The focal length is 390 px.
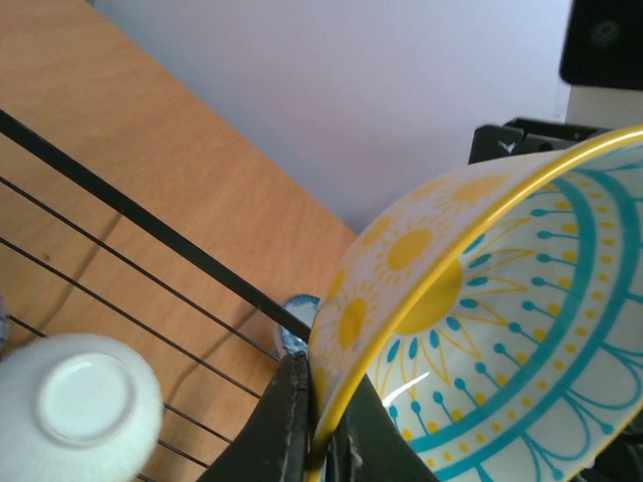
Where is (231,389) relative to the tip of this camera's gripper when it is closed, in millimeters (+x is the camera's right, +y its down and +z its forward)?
(-90, 121, 306)

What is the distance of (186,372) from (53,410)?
0.541 ft

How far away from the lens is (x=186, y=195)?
0.529 metres

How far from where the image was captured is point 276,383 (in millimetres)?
76

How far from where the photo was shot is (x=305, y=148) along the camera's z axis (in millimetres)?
767

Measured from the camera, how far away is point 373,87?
2.273ft

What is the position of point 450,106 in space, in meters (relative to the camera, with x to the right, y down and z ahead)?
(0.232, -0.231, 0.688)

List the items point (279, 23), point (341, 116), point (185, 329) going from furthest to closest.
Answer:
point (341, 116) > point (279, 23) > point (185, 329)

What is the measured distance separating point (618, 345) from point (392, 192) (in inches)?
26.94

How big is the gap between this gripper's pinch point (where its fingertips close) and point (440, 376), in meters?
0.071

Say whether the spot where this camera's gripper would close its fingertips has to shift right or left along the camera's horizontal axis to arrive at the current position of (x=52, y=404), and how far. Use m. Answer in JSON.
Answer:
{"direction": "left", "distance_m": 0.151}

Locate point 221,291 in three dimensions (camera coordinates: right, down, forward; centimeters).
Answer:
(-11.6, 6.4, 47.1)

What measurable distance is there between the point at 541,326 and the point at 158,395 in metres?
0.255

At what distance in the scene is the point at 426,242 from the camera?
0.068m

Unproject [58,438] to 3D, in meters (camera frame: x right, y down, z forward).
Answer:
(-0.143, 0.110, 0.214)

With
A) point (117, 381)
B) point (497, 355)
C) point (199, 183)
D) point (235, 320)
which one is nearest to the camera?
point (497, 355)

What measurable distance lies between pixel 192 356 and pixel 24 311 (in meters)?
0.147

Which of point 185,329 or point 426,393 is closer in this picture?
point 426,393

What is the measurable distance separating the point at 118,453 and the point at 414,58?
2.185 feet

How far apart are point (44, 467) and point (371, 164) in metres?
0.666

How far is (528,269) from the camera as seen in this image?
5.19 inches

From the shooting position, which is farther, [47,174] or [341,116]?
[341,116]

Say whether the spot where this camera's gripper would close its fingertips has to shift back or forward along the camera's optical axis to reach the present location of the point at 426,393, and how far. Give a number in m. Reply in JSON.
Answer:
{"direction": "forward", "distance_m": 0.050}

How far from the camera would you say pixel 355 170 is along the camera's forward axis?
778mm

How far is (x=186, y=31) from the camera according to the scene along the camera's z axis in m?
0.694

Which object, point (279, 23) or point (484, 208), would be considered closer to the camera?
point (484, 208)

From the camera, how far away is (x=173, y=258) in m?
0.451
